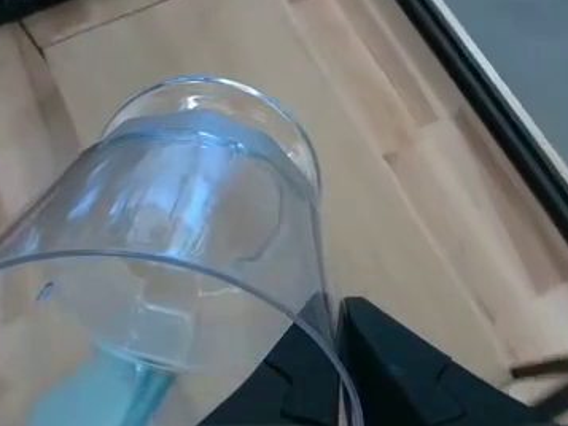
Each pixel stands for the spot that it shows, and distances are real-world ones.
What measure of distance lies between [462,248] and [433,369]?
0.363m

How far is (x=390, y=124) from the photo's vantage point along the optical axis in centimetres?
45.9

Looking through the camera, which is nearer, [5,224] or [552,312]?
[552,312]

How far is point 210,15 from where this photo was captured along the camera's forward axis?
0.453 m

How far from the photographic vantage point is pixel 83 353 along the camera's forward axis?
1.242 feet

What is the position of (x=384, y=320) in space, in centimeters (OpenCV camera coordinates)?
(1.8, 1.9, 9.2)

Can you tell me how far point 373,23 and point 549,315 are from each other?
1.016ft

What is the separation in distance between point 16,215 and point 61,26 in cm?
19.7

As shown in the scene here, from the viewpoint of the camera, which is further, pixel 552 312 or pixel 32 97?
pixel 32 97

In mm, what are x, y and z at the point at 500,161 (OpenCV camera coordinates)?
(188, -45, 442)

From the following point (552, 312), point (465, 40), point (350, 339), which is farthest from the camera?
point (465, 40)

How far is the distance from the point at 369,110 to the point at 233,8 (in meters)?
0.148

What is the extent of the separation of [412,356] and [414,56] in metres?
0.455

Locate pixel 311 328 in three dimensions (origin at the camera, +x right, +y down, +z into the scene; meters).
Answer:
(0.005, 0.019, 0.086)

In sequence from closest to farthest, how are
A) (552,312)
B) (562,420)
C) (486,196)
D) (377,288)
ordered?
(562,420) → (377,288) → (552,312) → (486,196)

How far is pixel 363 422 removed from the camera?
0.288ft

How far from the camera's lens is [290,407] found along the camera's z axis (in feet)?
0.202

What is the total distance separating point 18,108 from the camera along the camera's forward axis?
0.477 m

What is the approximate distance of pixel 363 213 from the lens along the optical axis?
0.380 meters

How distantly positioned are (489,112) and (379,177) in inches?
5.37

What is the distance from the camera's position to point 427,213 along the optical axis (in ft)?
1.397

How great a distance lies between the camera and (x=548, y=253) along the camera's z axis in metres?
0.409
